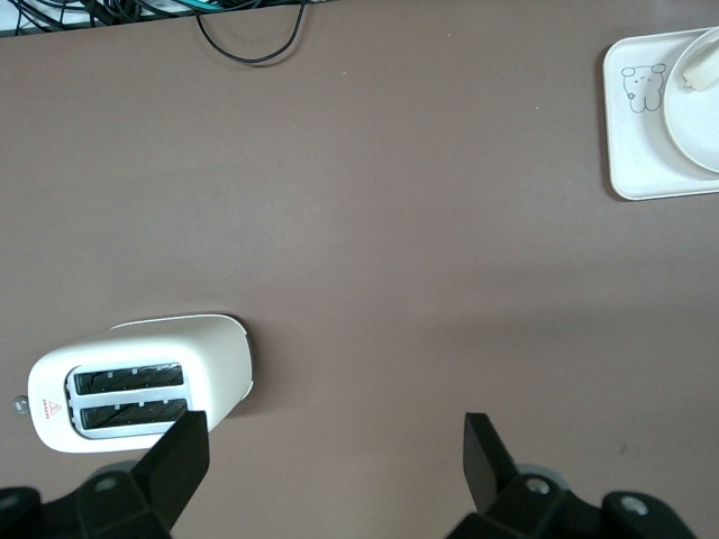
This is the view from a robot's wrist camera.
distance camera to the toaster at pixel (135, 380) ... 51.5cm.
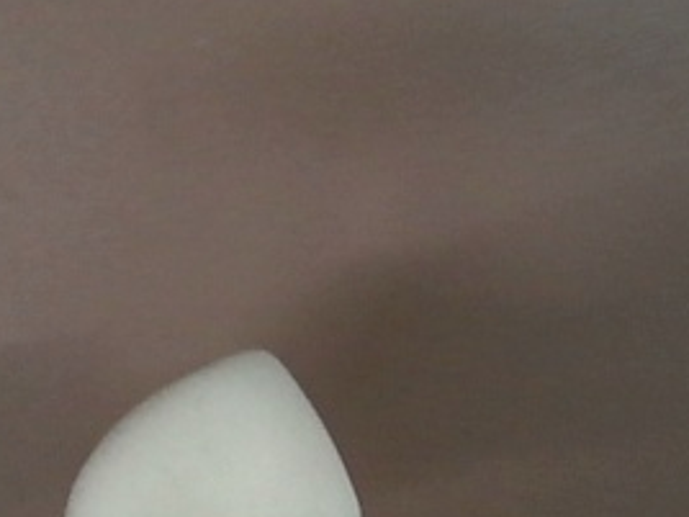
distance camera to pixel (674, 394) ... 26.9cm.
